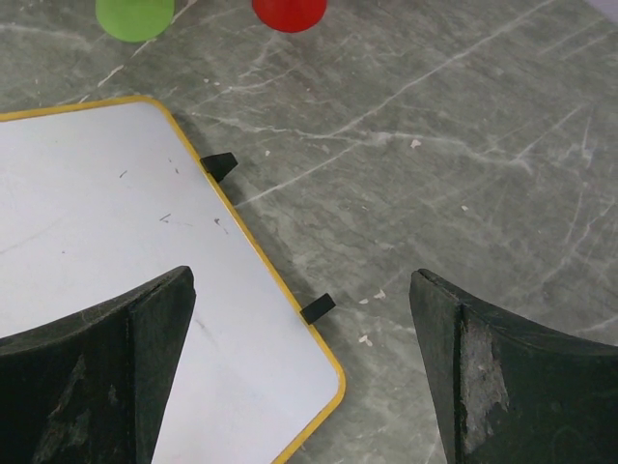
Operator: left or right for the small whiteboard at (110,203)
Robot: left
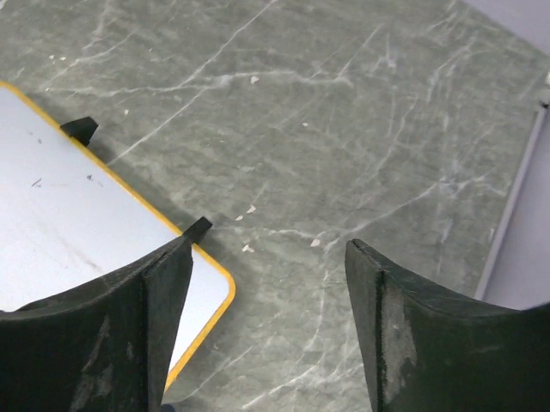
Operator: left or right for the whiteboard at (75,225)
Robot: left
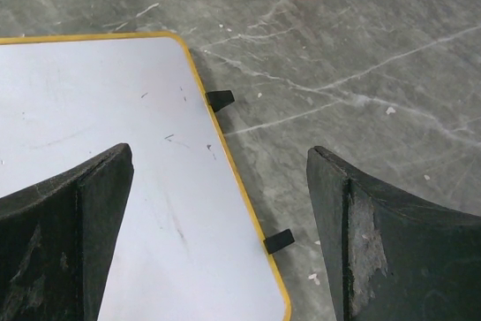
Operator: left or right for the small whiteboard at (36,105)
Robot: left
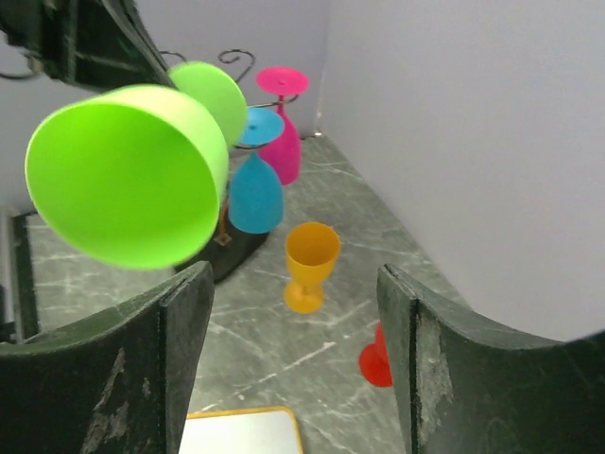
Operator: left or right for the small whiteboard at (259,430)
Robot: left
